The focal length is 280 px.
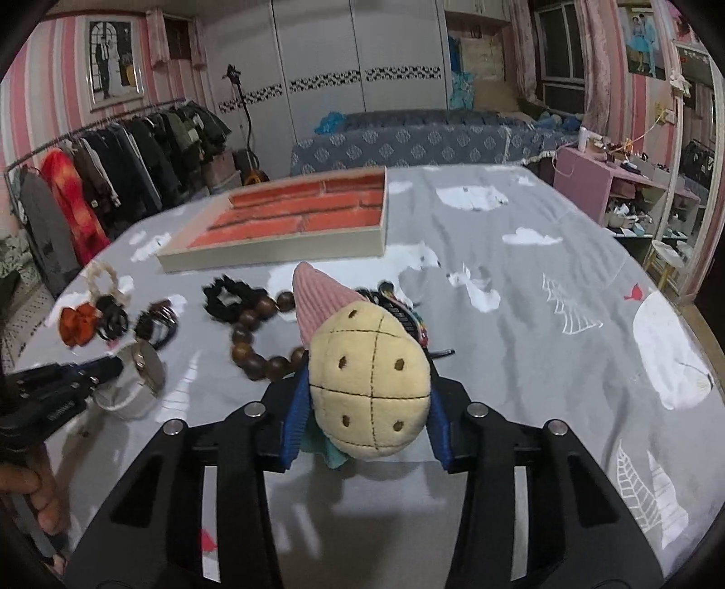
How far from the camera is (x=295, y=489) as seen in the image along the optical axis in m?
0.125

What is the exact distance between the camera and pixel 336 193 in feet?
1.558

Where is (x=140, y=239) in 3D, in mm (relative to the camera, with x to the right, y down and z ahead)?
(-519, -115, 498)

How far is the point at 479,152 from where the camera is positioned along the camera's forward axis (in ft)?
4.554

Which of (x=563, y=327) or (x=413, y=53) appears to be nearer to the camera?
(x=563, y=327)

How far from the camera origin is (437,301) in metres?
0.229

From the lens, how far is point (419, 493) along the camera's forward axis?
11.7 centimetres

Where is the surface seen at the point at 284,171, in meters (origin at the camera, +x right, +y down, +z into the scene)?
(-1.018, -1.546, 3.357)

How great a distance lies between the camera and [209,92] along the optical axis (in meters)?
2.578

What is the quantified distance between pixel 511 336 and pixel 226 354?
23.0 centimetres

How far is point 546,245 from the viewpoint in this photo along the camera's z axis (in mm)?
270

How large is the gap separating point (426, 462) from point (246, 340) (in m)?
0.165

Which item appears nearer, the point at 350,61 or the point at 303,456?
the point at 303,456

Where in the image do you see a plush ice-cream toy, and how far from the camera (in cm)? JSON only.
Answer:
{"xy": [367, 385], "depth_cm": 9.0}

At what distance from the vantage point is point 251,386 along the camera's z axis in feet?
0.612

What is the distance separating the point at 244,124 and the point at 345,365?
386.5cm

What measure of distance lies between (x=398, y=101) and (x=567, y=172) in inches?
92.36

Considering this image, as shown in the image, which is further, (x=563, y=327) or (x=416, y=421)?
(x=563, y=327)
